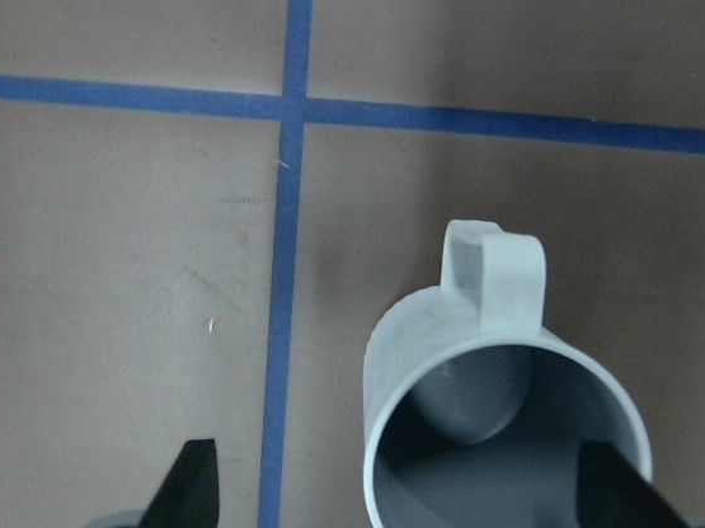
the surface at [620, 274] range from camera (m)	0.262
depth of the surface at [384, 222] (m)	0.258
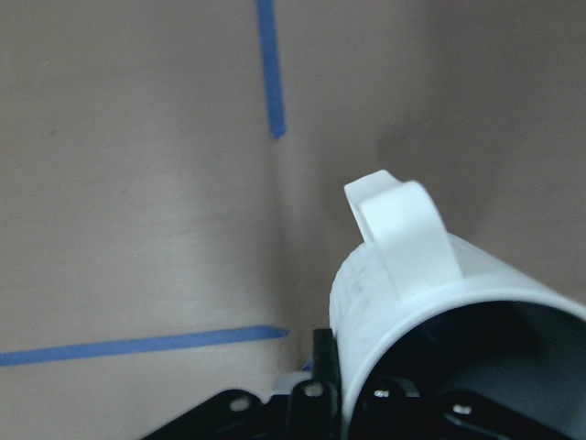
the surface at [33, 375] range from camera (m)	0.300
depth of the surface at [324, 426] (m)	0.097
